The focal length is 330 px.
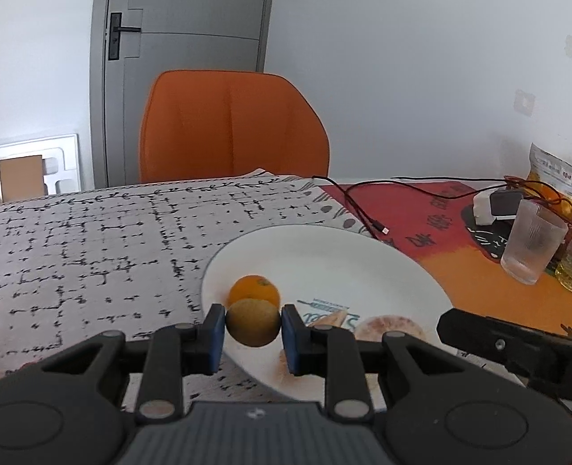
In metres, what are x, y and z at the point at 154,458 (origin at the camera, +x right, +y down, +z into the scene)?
(-0.021, 0.038, 0.043)

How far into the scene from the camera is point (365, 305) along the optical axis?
29.1 centimetres

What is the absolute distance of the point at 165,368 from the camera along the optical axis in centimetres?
7.3

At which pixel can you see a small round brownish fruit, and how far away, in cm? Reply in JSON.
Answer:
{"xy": [253, 320], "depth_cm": 13.3}

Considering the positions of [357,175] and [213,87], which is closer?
[213,87]

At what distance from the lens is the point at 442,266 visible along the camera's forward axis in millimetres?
398

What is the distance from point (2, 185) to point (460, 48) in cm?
190.0

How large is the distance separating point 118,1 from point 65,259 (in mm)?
1455

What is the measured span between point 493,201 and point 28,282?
67.9 cm

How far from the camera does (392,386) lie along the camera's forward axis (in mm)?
80

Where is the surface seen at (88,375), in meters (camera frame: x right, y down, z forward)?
(-0.046, 0.034, 0.063)

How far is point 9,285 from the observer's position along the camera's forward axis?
0.223m

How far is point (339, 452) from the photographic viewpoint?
4.8 cm

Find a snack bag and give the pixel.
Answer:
[555, 176]

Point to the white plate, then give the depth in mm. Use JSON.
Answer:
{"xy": [352, 255], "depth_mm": 326}

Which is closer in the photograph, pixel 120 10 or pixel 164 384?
pixel 164 384

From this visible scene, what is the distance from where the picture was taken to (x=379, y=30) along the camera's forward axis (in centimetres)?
92.6

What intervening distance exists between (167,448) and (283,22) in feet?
5.583

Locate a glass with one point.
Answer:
(532,243)

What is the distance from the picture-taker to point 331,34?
1.132m

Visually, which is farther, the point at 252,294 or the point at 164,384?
the point at 252,294

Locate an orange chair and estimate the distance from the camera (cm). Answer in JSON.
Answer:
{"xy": [234, 132], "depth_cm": 76.6}
